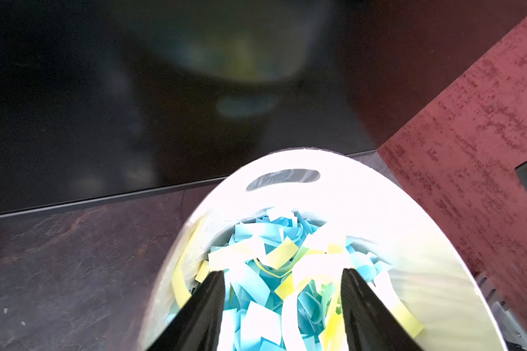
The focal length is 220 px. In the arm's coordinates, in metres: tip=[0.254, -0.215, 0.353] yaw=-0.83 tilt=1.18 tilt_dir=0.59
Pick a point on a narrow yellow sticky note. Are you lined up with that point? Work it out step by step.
Narrow yellow sticky note: pixel (286, 250)
Where the gripper would land if lowered straight down: (229, 315)
Error right in the picture: about 0.051 m
Error up in the picture: about 0.055 m
Picture right, in the arm's axes = (cos(yaw), sin(yaw)) = (cos(-0.83), sin(-0.83)) = (0.675, -0.738)
Picture up, in the arm's axes = (-sin(yaw), cos(yaw)) = (0.738, 0.675)
Move = error right * picture right + error up * picture up = 0.051 * (0.675, -0.738) + 0.055 * (0.738, 0.675) = (0.075, -0.001) m
Target = tip + move = (0.254, -0.215) + (0.075, -0.001) = (0.329, -0.216) m
Distance to move = sqrt(0.075^2 + (-0.001)^2) = 0.075 m
Lined up (within 0.02 m)? 0.075 >= 0.02, so no
